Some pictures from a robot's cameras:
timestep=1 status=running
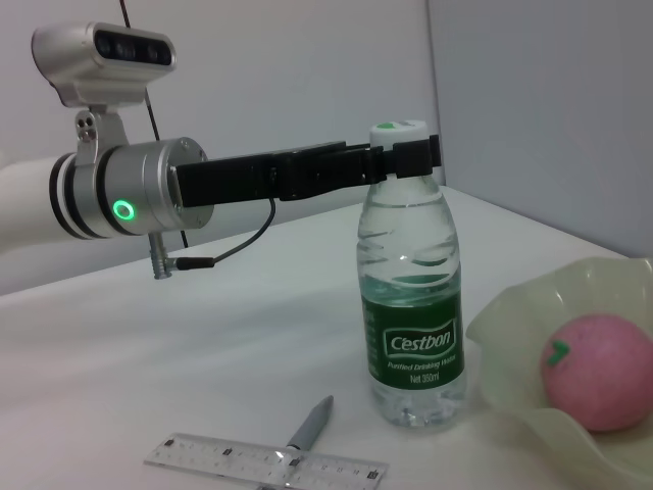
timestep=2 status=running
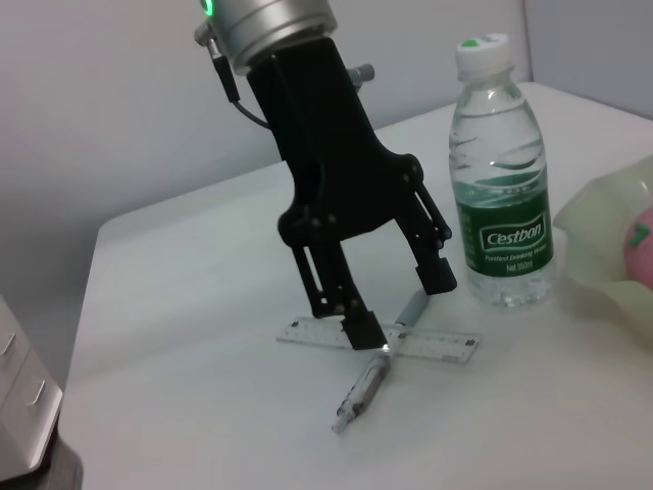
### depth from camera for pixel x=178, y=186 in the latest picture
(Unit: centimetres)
80.9 cm

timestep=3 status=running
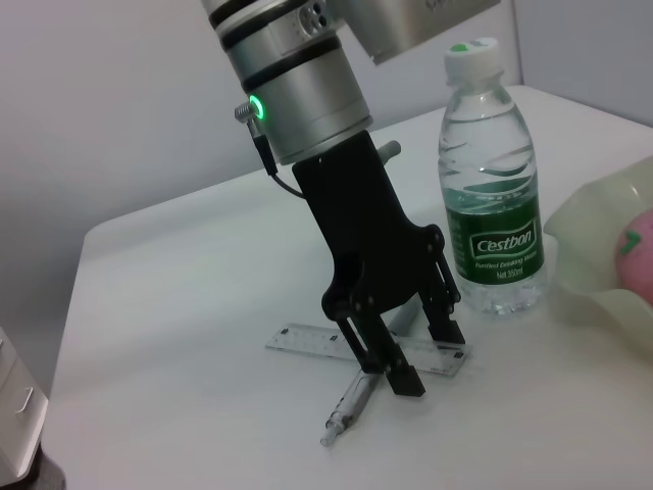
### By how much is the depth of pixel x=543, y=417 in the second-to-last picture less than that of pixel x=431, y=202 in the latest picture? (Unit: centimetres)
26.1 cm

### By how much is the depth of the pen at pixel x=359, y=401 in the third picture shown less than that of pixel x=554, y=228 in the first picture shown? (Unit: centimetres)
27.3 cm

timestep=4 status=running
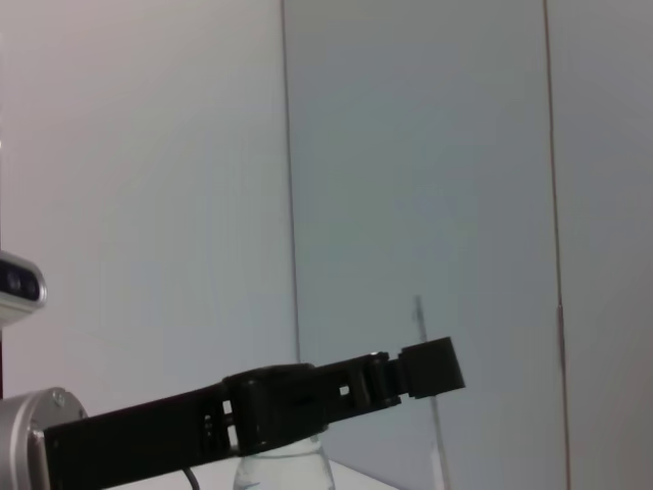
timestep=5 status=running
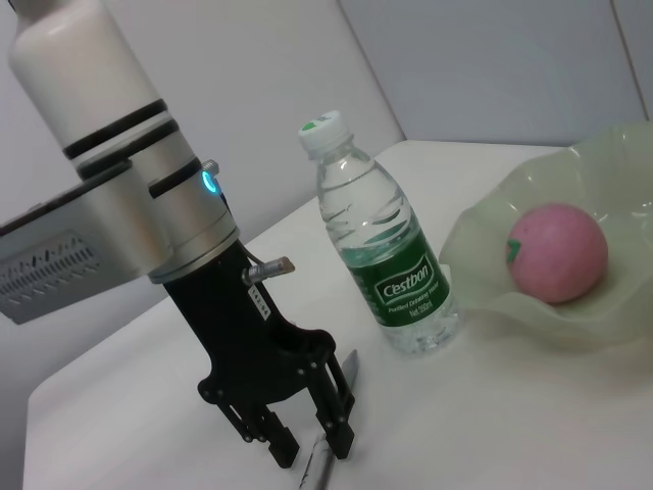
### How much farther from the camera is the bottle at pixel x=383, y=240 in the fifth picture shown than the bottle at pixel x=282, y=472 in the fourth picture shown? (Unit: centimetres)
7.1 cm

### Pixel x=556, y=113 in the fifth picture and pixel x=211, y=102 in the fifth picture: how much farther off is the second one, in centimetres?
18.1 cm

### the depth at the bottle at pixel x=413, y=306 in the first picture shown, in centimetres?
34.4 cm

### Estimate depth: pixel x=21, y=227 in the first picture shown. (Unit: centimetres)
38.1 cm

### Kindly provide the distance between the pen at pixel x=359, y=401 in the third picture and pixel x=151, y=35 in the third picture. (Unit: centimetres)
52.9 cm

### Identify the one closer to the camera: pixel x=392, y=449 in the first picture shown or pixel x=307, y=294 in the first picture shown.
Pixel x=392, y=449 in the first picture shown

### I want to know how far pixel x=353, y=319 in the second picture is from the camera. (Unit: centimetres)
33.2 cm

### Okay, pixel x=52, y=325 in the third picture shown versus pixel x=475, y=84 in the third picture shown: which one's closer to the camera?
Pixel x=475, y=84 in the third picture shown

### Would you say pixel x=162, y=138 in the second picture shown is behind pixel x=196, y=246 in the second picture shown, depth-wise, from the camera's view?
Yep

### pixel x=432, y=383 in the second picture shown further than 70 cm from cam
Nope

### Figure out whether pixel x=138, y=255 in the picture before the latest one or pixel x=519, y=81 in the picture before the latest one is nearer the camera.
Pixel x=519, y=81 in the picture before the latest one

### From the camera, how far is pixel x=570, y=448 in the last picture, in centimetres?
32.1 cm

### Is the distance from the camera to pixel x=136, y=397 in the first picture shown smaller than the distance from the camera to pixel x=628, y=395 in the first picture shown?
Nope

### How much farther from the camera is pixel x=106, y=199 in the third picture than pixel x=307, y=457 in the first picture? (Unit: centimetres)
42.3 cm

